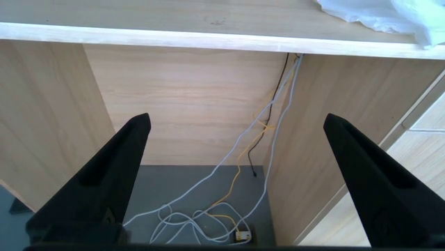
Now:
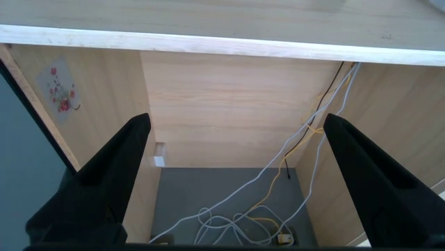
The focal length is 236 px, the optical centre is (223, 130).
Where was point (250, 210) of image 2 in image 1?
[211, 207]
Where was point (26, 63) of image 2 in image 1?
out of view
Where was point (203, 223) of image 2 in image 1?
[162, 219]
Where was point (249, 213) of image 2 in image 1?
[209, 210]
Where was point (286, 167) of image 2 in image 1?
[250, 165]
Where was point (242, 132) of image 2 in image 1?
[201, 129]
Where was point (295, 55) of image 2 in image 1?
[73, 35]
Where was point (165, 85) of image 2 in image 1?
[115, 81]
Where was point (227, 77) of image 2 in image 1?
[173, 73]
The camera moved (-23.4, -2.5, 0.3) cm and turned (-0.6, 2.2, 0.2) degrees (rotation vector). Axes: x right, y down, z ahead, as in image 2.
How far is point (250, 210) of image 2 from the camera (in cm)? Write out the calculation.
Same point in image 1: (211, 207)
Lens distortion: small
Corrected for the turn = (211, 207) rotated by (0.6, -2.2, -0.2) degrees = (202, 205)
Disparity in x = 202 - 250 = -48 px
Pixels from centre = 202 - 223 = -21 px
Depth = (focal length * move right - pixels from centre * move ahead) / disparity = (236 * (-23.4) - (-21) * 0.3) / (-48) = (-5522.4 - (-6.3)) / (-48) = -5516.1 / (-48) = 114.9 cm
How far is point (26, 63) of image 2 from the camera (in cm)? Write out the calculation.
Same point in image 1: out of view, so can't triangulate
Depth: about 26.4 cm
